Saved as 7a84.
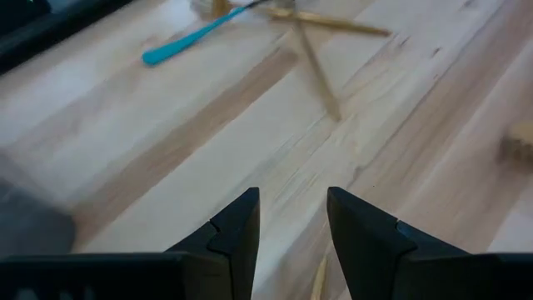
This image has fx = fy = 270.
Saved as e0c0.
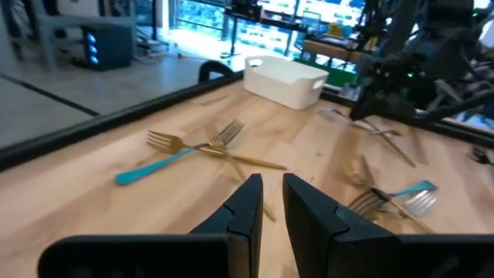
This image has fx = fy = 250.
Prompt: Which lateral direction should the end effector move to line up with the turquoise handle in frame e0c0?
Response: Left

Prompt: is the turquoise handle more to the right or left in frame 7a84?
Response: Left

